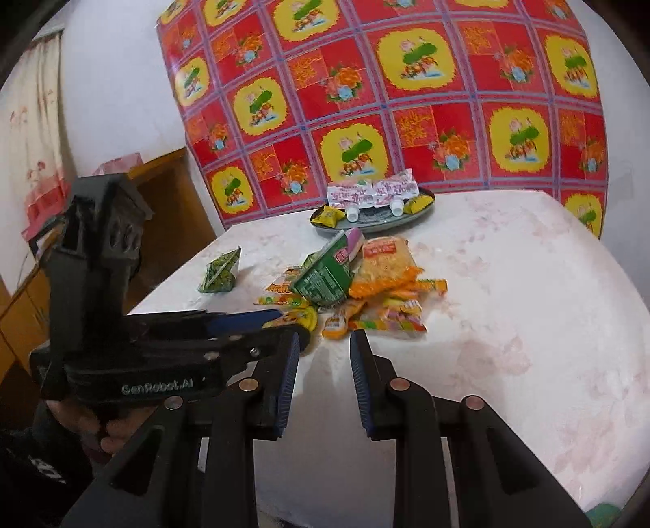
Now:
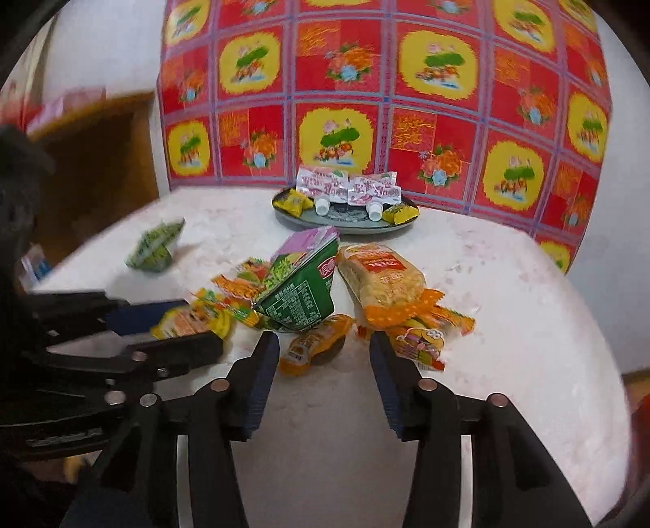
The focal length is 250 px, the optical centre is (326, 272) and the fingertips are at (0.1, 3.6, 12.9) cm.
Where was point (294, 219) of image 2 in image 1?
[330, 230]
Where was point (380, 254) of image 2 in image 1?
[386, 243]
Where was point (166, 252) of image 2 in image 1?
[230, 274]
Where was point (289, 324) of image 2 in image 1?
[320, 301]
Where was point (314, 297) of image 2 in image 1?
[336, 279]
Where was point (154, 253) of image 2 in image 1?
[220, 275]
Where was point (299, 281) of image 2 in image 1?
[320, 268]
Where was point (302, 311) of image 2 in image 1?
[328, 290]
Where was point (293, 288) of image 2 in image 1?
[317, 274]
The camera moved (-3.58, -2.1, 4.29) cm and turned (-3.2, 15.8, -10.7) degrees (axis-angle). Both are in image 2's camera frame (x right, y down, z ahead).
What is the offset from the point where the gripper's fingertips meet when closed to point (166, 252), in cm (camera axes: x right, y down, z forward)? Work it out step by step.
In image 1: (230, 274)
Lens distortion: too large to triangulate
Depth ≈ 18.7 cm
Right of the camera ≈ -14.1 cm
Down from the camera ≈ -1.7 cm
Offset = (right, down, depth) - fingertips = (-14.1, -1.7, 18.7) - (0.1, 3.6, 12.9) = (-14.2, -5.3, 5.8) cm
Would closing now pinch that exact spot? no
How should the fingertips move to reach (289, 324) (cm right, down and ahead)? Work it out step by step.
In image 1: (320, 301)
Lens distortion: small
Without the rotation = (320, 301) rotated by (3.2, -15.8, 10.7) degrees = (245, 280)
Shift in x = 245 - 289 = -44 px
Pixels from centre = 245 - 326 = -81 px
Depth = (focal length · move right - pixels from centre · move ahead) / shift = (250 · (-3.58) - (-81) · 4.29) / (-44) = (-895 - (-347.49)) / (-44) = -547.51 / (-44) = 12.4 cm
Right of the camera = (x - centre x) · depth / focal length = (289 - 326) · 12.4 / 250 = -1.8 cm
Down from the camera = (y - centre y) · depth / focal length = (324 - 272) · 12.4 / 250 = 2.6 cm
Offset = (right, down, depth) - fingertips = (-1.8, 2.6, 12.4) - (0.1, 3.6, 12.9) = (-1.9, -1.0, -0.5) cm
Would closing now pinch that exact spot? maybe
